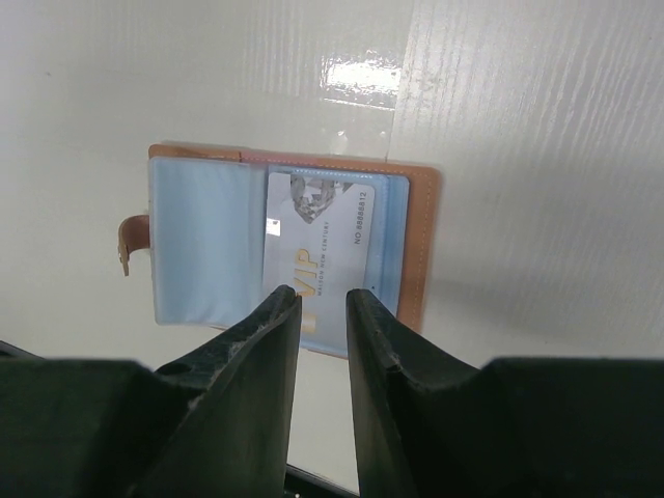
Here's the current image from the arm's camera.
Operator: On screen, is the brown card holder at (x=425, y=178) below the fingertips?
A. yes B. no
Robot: B.
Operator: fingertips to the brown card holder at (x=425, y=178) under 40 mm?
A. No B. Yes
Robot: A.
